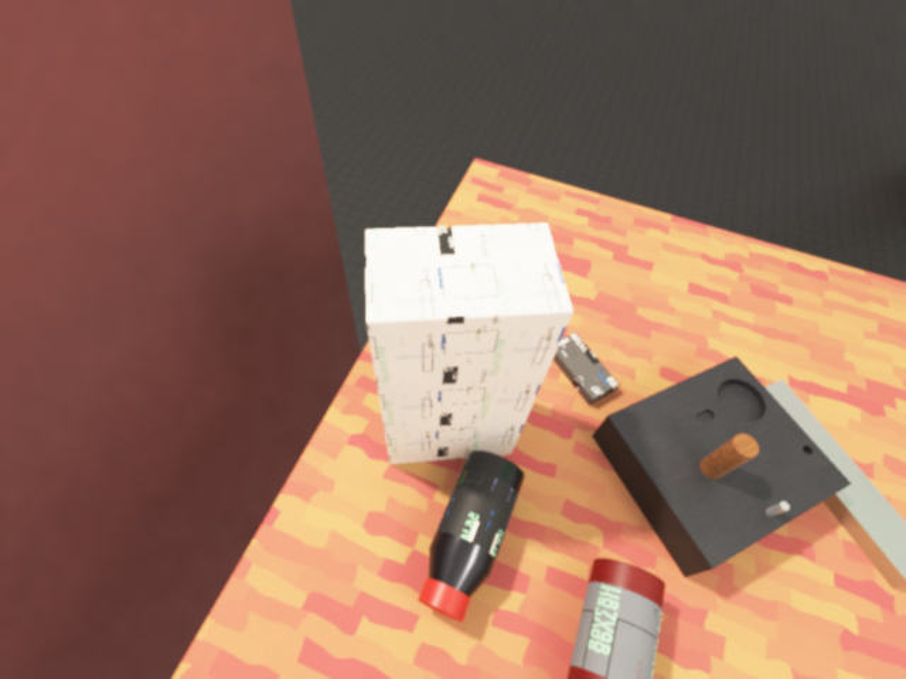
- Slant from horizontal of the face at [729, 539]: 0 degrees
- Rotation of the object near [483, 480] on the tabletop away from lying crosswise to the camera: 67 degrees
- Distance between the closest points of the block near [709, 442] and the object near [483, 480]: 7 cm
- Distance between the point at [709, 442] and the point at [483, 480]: 17 cm
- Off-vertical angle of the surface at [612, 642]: 69 degrees
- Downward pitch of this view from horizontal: 57 degrees
